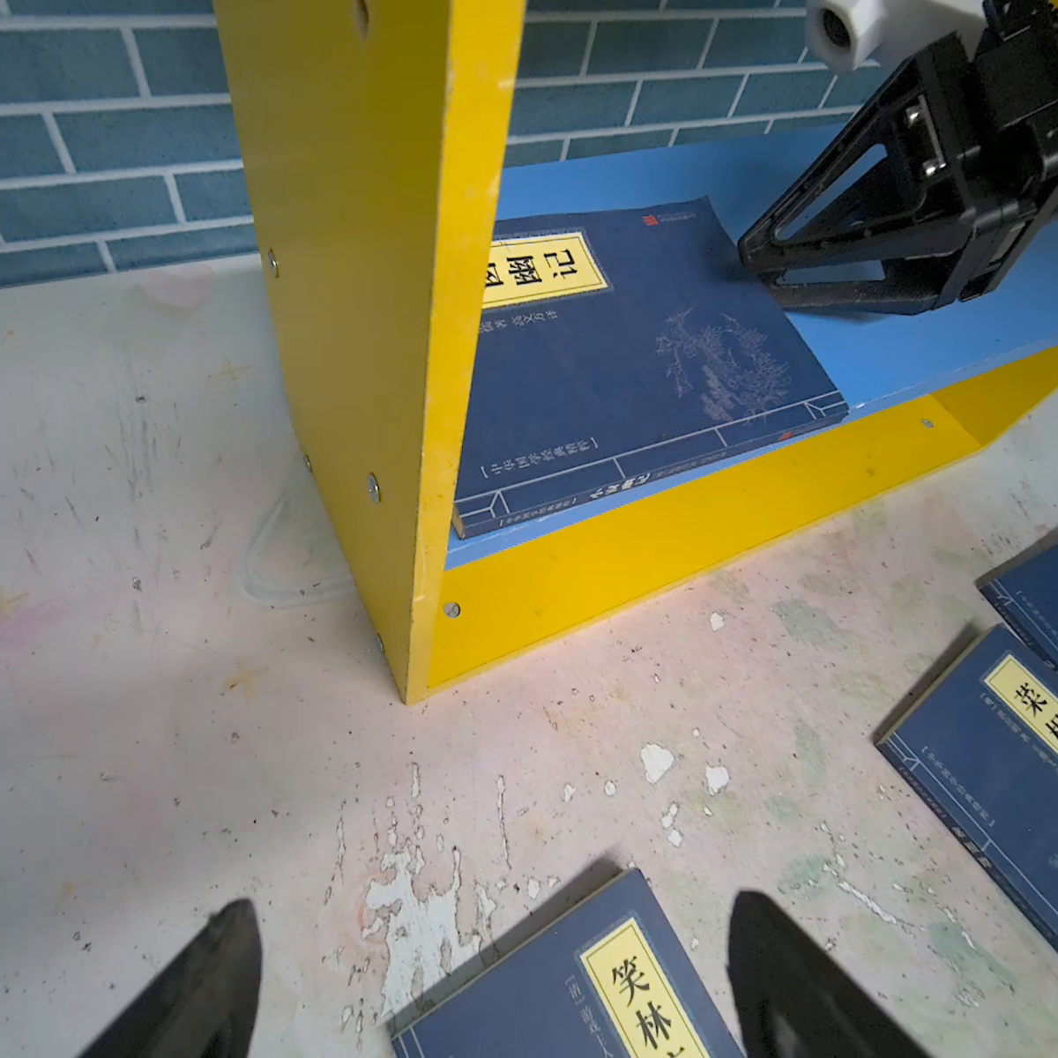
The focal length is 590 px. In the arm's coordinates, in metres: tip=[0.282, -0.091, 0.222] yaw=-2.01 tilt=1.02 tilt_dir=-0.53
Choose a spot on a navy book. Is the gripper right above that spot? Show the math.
Navy book: at (647, 368)
Spot straight below the gripper: (418, 951)
Gap right in the image ≈ 0.075 m
Gap up in the image ≈ 0.190 m
Image right, in the arm's axes = (cos(yaw), sin(yaw)) = (cos(-2.01), sin(-2.01)) = (-0.425, -0.905)
Image up, in the arm's axes = (-sin(yaw), cos(yaw)) = (0.905, -0.425)
Move = gap right × image right + gap up × image up = 0.075 × (-0.425, -0.905) + 0.190 × (0.905, -0.425) = (0.140, -0.149) m
Target = tip + move = (0.282, -0.091) + (0.140, -0.149) = (0.422, -0.240) m
Length of the move = √(0.140² + (-0.149)²) = 0.204 m
Lined up (within 0.02 m)? 0.204 ≥ 0.02, so no
